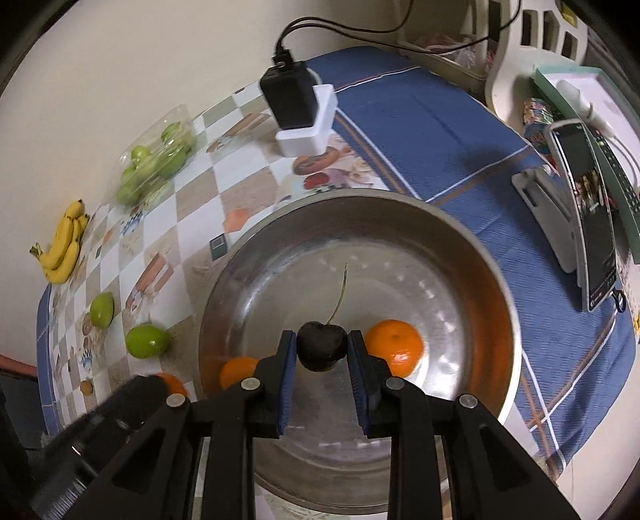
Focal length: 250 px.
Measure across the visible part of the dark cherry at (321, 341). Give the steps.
Real size ~ 2.6 cm
Opposite edges: (320, 372), (323, 323)
Size in the image = sqrt((323 - 320)**2 + (372 - 323)**2) = 49 px
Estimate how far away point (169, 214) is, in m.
0.27
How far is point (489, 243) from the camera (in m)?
0.17
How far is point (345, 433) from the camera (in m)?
0.15
